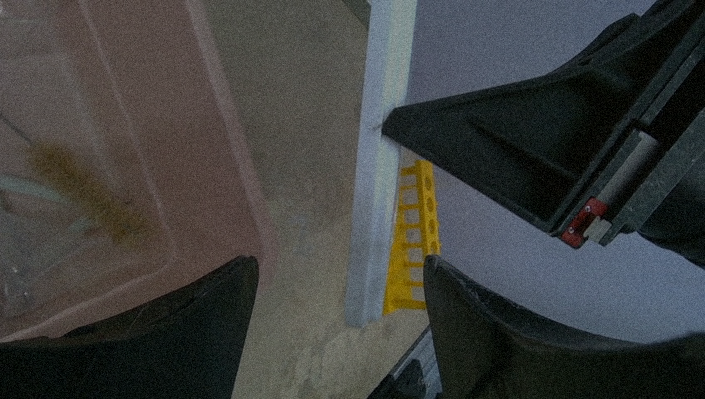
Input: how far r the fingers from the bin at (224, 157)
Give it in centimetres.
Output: 11.4
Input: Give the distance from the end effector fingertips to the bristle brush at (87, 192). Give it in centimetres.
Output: 20.8
